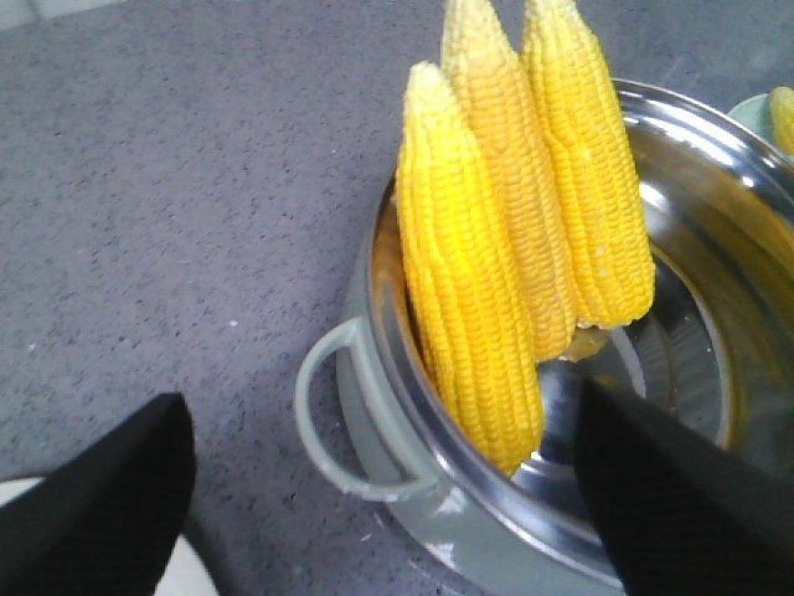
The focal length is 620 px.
Which side border of the image, left or right, has more space between it and the white plate @ (186, 577)?

right

If an object at the centre and the white plate @ (186, 577) were listed from left to right, would the white plate @ (186, 577) be listed after or before the centre object?

before

